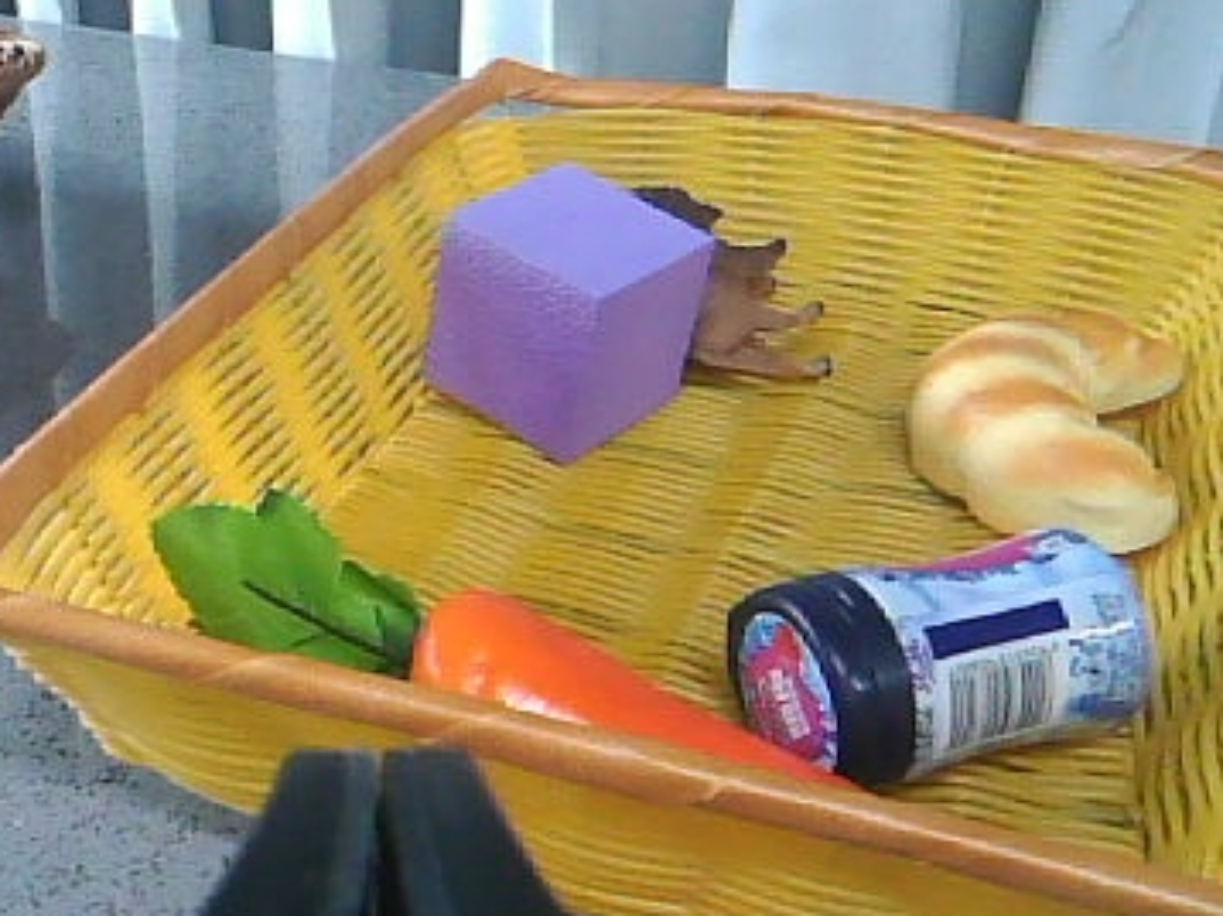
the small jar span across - 4.3 cm
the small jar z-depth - 35.8 cm
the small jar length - 8.9 cm
